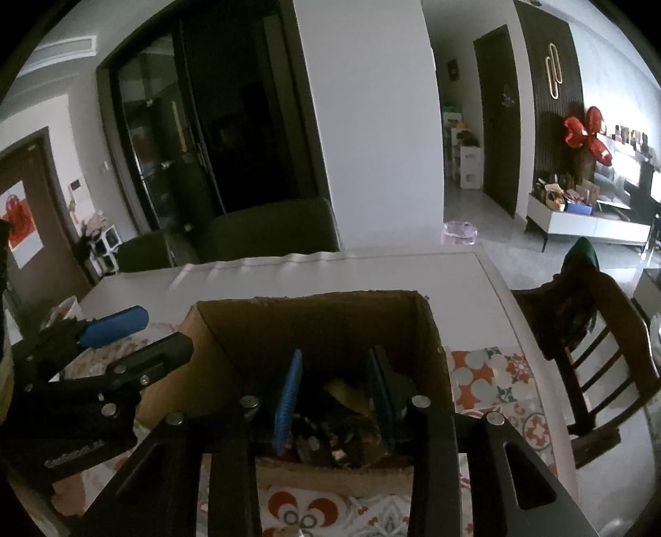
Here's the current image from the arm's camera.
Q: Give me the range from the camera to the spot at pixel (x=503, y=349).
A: ~0.30 m.
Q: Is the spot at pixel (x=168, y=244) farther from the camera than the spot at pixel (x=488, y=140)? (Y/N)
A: N.
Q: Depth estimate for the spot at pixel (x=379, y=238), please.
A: ~1.41 m.
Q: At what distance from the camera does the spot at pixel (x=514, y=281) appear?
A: ~1.42 m.
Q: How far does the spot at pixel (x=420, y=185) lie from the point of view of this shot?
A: ~1.18 m.
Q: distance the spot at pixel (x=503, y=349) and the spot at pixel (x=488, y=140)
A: ~3.18 m.
